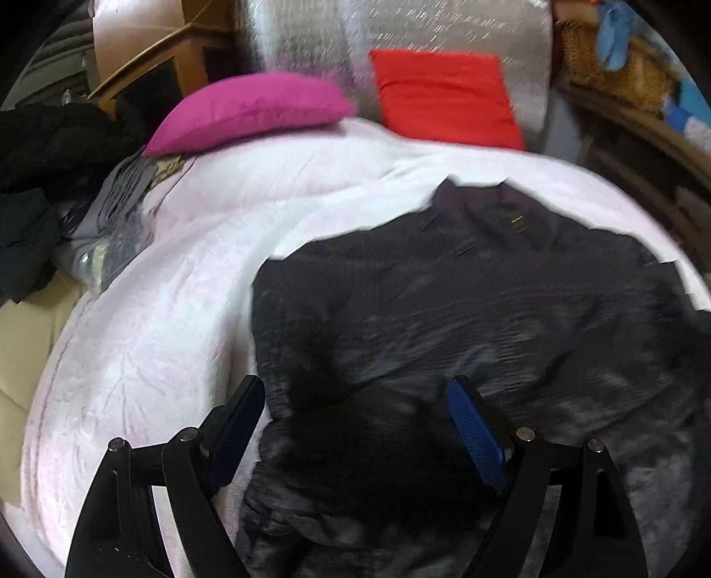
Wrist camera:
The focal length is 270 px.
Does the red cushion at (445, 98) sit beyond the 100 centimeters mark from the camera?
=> No
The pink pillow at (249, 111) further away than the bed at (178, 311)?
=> Yes
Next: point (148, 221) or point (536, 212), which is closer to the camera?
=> Point (536, 212)
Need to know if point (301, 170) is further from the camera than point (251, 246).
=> Yes
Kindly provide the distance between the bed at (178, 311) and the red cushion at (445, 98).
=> Around 73.7 centimeters
